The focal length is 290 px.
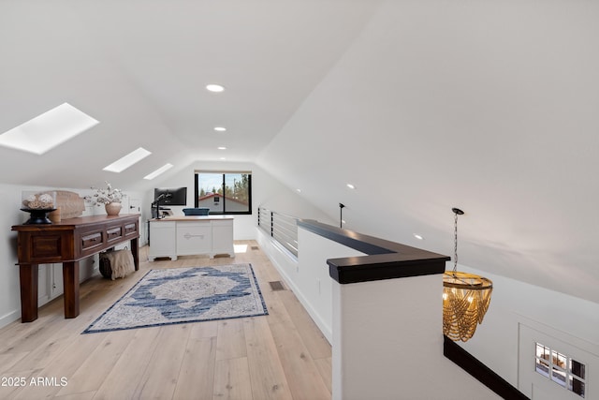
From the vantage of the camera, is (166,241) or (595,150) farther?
(166,241)

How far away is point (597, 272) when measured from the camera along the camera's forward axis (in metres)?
2.02

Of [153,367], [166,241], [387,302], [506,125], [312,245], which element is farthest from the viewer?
[166,241]

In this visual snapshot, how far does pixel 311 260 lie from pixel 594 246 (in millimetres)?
1904

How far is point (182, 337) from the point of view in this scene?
2307mm

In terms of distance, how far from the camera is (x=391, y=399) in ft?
3.53

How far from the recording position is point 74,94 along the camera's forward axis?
2.02 meters

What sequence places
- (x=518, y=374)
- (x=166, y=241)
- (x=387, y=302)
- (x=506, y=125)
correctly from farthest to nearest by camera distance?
(x=166, y=241)
(x=518, y=374)
(x=506, y=125)
(x=387, y=302)

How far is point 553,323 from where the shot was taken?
275 centimetres

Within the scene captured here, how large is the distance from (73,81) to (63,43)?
16.4 inches

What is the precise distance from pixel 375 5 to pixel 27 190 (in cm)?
339

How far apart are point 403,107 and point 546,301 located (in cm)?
254

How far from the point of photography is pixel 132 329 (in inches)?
96.4

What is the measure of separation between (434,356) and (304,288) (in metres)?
1.83

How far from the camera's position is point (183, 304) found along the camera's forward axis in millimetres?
2994

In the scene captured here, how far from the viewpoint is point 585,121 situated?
1.14 meters

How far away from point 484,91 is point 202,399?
212 cm

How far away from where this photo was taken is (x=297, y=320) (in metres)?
2.61

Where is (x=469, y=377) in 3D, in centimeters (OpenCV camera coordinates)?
(68, 71, 116)

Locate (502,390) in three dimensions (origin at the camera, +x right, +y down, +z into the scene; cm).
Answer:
(77, 72, 111)

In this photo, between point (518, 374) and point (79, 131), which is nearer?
point (79, 131)

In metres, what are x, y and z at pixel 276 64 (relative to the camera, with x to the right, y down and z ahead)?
(-0.16, -0.93, 1.99)

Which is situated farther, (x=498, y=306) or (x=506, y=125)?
(x=498, y=306)
